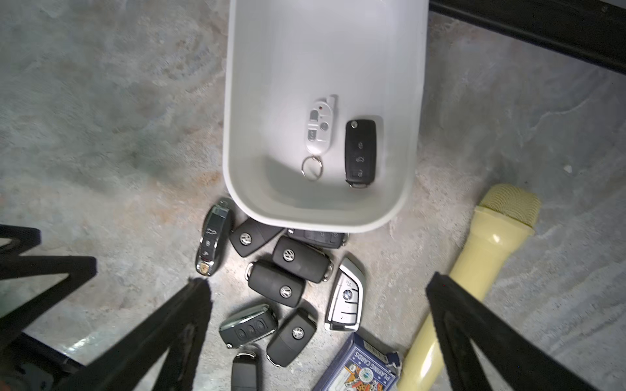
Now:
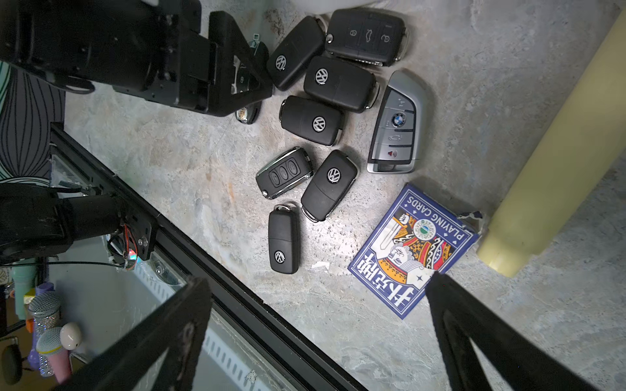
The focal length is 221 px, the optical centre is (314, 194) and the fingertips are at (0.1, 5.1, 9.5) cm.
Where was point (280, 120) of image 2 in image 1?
[247, 281]
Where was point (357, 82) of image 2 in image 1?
[318, 264]
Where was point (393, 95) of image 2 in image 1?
[343, 276]
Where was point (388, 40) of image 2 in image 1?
[337, 236]
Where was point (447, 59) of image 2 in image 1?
[376, 252]
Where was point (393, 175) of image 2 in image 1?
[343, 331]
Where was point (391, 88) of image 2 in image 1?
[342, 271]
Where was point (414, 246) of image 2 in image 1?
[360, 387]
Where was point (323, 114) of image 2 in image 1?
[289, 285]
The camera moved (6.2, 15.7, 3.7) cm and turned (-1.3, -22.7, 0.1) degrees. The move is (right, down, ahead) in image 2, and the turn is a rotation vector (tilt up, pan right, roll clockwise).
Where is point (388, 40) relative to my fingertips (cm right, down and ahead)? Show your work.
Same point in image 1: (337, 236)
Lens distortion: small
Corrected for the turn = (337, 236) rotated by (1.3, 22.7, -0.1) degrees = (434, 236)
Shift in y = 236 - 40 = 196 px
Pixels from centre = 236 - 194 = 42 px
Depth = (focal length · move down - pixels from centre · move ahead) / shift = (221 · 15.7 - 42 · 3.7) / 196 = (3469.7 - 155.4) / 196 = 3314.3 / 196 = 16.9 cm
Right of the camera ≈ 5.7 cm
Down from the camera ≈ -11.0 cm
From the fingertips = (right, down, depth) - fingertips = (5.7, -11.0, 16.9) - (0.1, 5.1, 9.5) = (5.6, -16.1, 7.4) cm
Would the fingertips close on that exact spot? no
